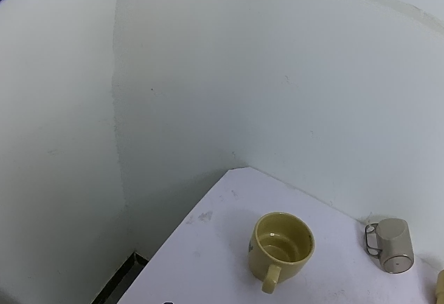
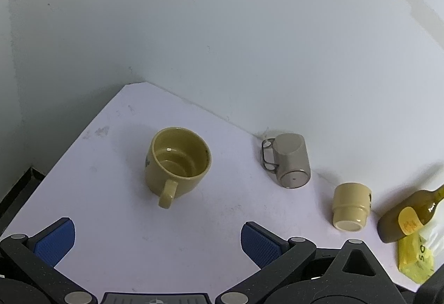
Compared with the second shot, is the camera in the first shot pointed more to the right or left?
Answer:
left
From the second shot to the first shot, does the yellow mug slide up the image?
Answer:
no
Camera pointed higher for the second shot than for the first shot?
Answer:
no
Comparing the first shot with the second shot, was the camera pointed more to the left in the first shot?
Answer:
yes
